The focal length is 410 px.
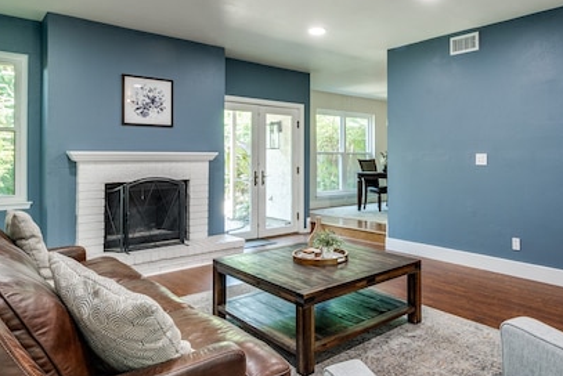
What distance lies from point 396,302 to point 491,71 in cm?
264

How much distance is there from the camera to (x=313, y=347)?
2.26 meters

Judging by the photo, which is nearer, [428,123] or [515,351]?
[515,351]

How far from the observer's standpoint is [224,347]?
52.2 inches

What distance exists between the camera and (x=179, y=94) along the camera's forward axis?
4856mm

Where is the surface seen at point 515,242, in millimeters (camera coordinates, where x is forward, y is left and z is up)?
(3831, -2343, -548)

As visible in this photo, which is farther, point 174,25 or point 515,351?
point 174,25

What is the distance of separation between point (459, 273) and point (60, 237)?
3.98 metres

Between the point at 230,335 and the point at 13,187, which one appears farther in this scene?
the point at 13,187

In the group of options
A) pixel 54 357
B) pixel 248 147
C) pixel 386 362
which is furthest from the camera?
pixel 248 147

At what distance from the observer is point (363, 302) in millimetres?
2997

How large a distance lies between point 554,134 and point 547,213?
2.46 feet

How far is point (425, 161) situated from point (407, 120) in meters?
0.56

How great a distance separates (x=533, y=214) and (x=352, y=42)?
2.75 metres

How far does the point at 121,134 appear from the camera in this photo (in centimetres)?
453

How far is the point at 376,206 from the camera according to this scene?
27.6 feet

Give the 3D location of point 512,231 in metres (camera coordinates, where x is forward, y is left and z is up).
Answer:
(3.85, -2.33, -0.44)

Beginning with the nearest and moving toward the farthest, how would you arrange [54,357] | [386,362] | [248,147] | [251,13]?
1. [54,357]
2. [386,362]
3. [251,13]
4. [248,147]

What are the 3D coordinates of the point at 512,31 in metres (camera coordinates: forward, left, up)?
(3.74, -2.31, 1.57)

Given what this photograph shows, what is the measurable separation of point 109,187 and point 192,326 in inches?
120

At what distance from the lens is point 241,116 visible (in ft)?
19.2

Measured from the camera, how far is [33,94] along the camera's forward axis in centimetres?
440

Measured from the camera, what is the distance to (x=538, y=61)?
3565mm
